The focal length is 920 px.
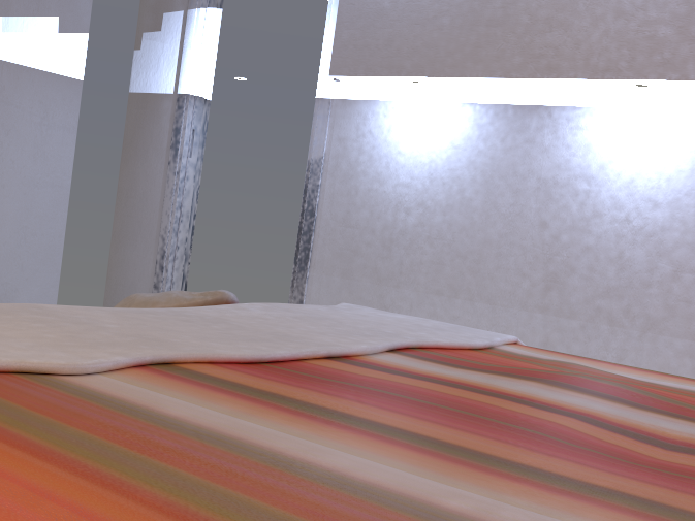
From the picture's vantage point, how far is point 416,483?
898mm

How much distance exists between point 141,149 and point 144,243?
53 centimetres

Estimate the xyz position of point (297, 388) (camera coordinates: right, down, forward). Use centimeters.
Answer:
(-7, 18, 129)

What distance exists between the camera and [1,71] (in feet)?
14.5

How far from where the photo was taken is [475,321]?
388 cm

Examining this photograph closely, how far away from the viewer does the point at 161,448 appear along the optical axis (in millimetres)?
891

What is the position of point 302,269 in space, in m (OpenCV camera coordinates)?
(-0.22, 0.04, 4.39)

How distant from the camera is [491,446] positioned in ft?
3.58

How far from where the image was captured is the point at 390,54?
390 centimetres

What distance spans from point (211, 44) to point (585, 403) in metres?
3.84

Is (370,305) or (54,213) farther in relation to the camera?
(54,213)

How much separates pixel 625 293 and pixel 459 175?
856 mm

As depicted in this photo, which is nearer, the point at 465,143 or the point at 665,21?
the point at 665,21

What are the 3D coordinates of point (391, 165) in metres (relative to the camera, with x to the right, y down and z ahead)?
(0.20, -0.43, 4.14)

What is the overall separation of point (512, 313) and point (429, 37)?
118 centimetres

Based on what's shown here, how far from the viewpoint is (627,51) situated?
335cm

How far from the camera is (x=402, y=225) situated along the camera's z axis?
4.09 metres

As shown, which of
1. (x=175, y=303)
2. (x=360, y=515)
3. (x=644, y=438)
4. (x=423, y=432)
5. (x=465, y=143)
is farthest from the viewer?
(x=465, y=143)

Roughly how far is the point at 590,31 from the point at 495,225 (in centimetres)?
85

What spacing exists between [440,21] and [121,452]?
3190 mm

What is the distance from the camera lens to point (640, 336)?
11.5ft

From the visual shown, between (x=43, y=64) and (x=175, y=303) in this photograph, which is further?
(x=43, y=64)

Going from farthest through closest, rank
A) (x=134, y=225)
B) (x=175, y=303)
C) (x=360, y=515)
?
(x=134, y=225)
(x=175, y=303)
(x=360, y=515)
